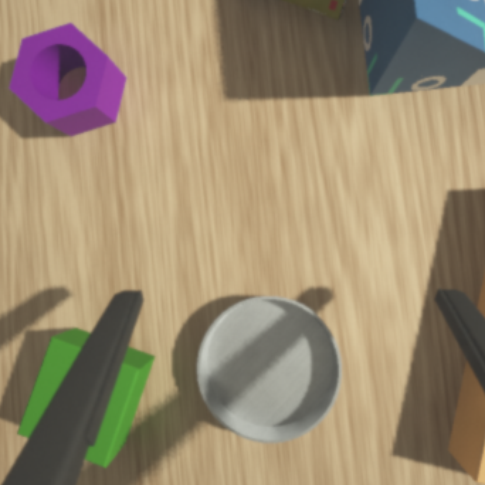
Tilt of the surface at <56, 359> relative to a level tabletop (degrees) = 0
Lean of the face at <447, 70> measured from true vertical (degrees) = 0
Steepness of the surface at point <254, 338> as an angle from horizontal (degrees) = 0
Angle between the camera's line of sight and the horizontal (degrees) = 84
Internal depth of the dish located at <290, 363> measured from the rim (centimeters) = 0.8
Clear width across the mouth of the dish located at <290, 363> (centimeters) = 4.9
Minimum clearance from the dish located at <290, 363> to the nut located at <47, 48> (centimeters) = 8.5
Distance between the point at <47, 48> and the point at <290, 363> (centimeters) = 14.4
